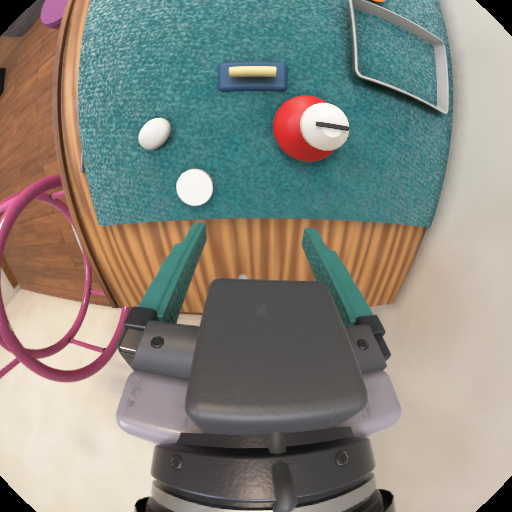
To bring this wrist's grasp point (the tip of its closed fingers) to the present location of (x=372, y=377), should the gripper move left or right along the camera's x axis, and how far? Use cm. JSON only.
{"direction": "right", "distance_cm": 3.6}

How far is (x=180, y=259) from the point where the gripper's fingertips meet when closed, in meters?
0.07

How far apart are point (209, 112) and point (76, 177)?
1.004ft

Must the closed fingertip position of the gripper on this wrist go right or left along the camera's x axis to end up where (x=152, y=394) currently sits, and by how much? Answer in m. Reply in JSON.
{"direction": "left", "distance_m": 0.026}

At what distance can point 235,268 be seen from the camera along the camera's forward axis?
0.40 metres

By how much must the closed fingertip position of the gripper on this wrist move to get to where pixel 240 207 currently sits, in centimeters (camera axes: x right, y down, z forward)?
(-2.4, -6.0, 15.5)

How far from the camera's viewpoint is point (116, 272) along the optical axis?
1.344 feet

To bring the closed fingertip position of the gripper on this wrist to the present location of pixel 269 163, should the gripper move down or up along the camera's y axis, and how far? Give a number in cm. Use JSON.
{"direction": "up", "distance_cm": 12.0}

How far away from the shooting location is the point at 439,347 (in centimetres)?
27.9

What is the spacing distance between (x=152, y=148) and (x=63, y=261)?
6.362 feet

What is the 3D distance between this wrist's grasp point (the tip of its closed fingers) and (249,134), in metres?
0.18

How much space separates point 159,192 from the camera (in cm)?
30.3

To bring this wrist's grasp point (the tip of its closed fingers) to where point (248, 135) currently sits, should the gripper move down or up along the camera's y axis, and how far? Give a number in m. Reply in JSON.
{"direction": "up", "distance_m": 0.156}

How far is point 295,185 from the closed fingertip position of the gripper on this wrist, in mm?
175

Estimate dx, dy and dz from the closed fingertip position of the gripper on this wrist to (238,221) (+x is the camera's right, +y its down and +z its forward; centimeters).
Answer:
(-3.0, -4.1, 18.1)

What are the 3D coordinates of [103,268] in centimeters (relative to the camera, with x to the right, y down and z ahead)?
(-37.7, 3.1, 40.3)

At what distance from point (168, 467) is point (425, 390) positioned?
56.0cm

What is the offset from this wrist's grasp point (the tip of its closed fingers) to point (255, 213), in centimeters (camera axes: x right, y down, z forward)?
(0.0, -5.1, 16.1)

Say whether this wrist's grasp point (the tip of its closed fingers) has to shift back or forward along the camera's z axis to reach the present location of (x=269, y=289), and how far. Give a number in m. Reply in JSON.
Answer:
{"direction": "back", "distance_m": 0.120}

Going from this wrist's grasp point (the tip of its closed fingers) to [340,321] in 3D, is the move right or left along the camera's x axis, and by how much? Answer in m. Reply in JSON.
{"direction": "right", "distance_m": 0.019}
